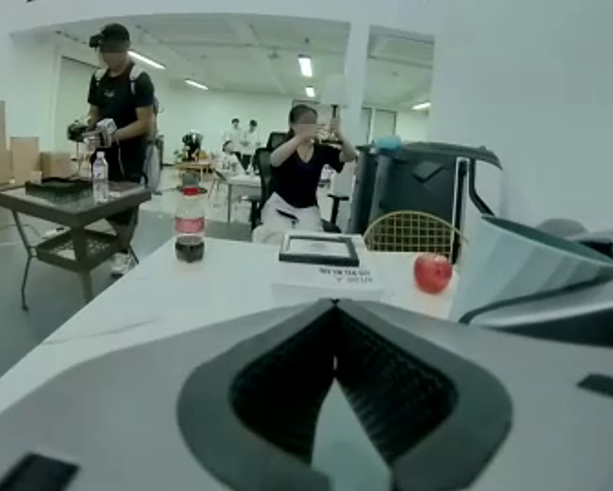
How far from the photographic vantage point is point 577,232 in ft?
2.906

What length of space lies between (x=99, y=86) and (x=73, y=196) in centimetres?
78.1

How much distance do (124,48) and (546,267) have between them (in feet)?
6.384

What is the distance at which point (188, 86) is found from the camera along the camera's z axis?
5.344 meters

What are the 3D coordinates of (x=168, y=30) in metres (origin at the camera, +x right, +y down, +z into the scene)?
(-2.029, -2.839, 2.859)

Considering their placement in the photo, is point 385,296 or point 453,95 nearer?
point 385,296

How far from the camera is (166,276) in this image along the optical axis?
1.691 ft

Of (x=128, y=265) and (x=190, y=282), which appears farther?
(x=128, y=265)

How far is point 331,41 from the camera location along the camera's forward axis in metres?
2.937

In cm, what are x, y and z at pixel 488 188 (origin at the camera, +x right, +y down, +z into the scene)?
(95.4, -25.4, 125.7)

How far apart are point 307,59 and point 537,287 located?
4.354 meters

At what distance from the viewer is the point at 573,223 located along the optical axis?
3.022ft

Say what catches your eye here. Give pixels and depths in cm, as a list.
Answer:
- cup (539,260): 8.9 cm

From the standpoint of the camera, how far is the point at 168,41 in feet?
10.931

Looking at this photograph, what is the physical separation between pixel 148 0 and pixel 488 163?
389.0 centimetres

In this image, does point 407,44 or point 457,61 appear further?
point 407,44

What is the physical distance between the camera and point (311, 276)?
0.480 metres

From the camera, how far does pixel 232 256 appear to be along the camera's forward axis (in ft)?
2.062
